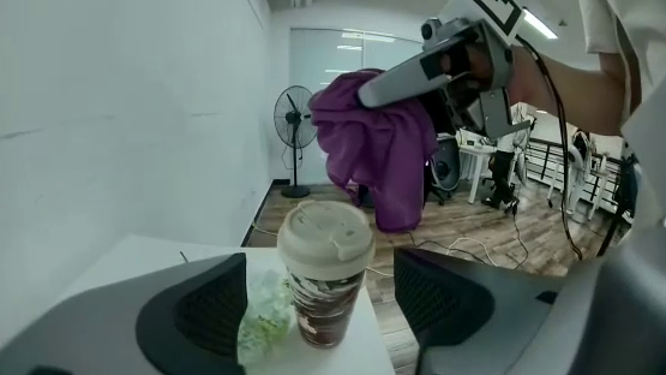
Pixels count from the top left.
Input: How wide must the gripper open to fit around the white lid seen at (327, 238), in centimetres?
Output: Around 8.1 cm.
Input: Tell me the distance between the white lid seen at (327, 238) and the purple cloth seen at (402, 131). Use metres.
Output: Around 0.110 m.
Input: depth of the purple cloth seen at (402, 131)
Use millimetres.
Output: Around 148 mm.
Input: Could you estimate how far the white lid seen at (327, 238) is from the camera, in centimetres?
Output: Around 13.6 cm.
